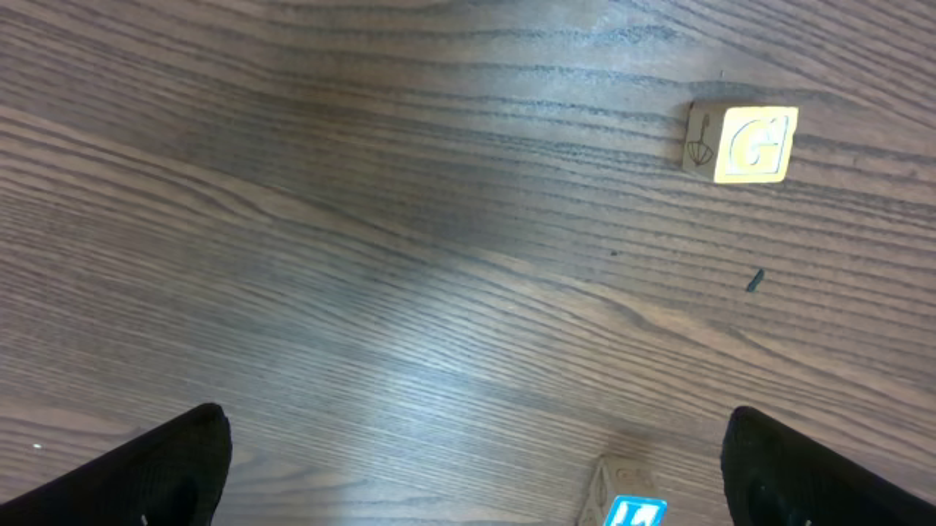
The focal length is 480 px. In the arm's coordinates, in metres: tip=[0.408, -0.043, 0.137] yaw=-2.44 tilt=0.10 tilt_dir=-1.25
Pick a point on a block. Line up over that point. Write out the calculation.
Block: pixel (739, 136)
Spot straight below the gripper: (457, 227)
Gap right in the image ≈ 0.112 m
Gap up in the image ≈ 0.047 m
Image right, in the arm's axes = (cos(yaw), sin(yaw)) = (cos(-2.44), sin(-2.44)) = (-0.764, -0.645)
Image up, in the arm's axes = (-sin(yaw), cos(yaw)) = (0.645, -0.764)
Move = gap right × image right + gap up × image up = 0.112 × (-0.764, -0.645) + 0.047 × (0.645, -0.764) = (-0.055, -0.108) m
Goal = tip + move = (0.408, -0.043) + (-0.055, -0.108) = (0.353, -0.151) m
Distance to move = √((-0.055)² + (-0.108)²) = 0.121 m
Already lined up (within 0.02 m)? 0.121 ≥ 0.02, so no
